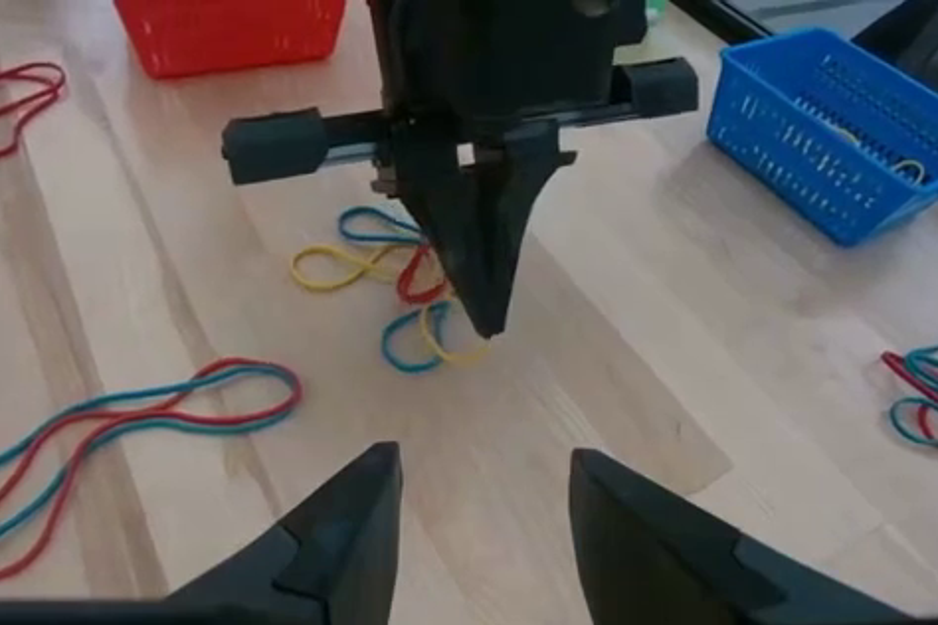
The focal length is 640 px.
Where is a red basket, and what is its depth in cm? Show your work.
Pixel: (196, 36)
Edges: (131, 39), (335, 39)
Size in the image = 335 - 131 = 204 px
True size ~ 12.9 cm
Depth = focal length * true size / size in the image = 640 * 12.9 / 204 = 40.5 cm
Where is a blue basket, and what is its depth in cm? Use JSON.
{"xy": [830, 159], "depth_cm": 37.2}
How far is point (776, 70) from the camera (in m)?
0.45
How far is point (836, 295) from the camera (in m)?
0.37
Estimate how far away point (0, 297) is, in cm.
29.2
